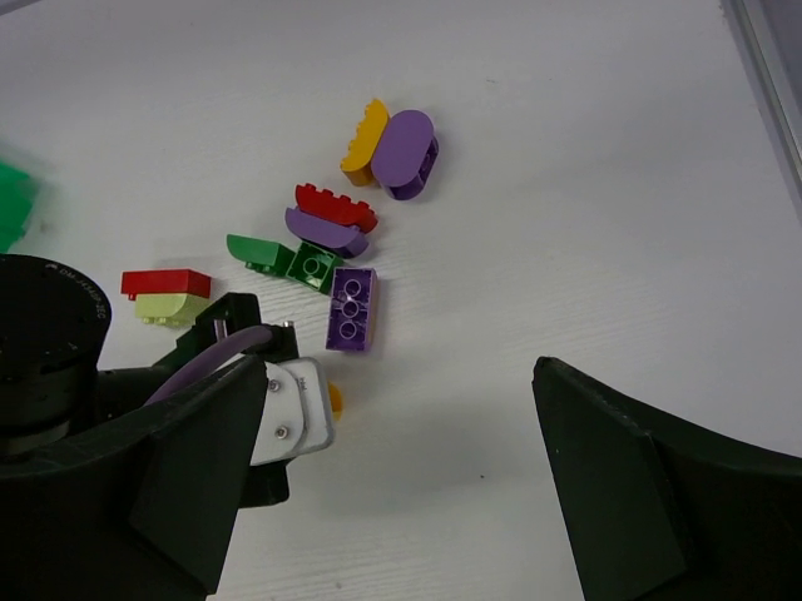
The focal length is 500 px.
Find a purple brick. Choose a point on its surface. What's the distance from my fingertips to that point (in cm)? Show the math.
Where the fingertips would meet: pixel (397, 367), depth ≈ 14.9 cm
Purple brick: pixel (351, 309), depth ≈ 38.2 cm
Forward = object depth - fingertip depth = 38.2 - 14.9 = 23.3 cm
Right of the fingertips ≈ -3.5 cm
Down from the fingertips ≈ -1.2 cm
Total distance = √(forward² + right² + down²) = √(23.3² + (-3.5)² + (-1.2)²) = 23.6 cm
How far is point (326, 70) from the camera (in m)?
0.434
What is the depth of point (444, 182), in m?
0.394
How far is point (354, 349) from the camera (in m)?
0.365
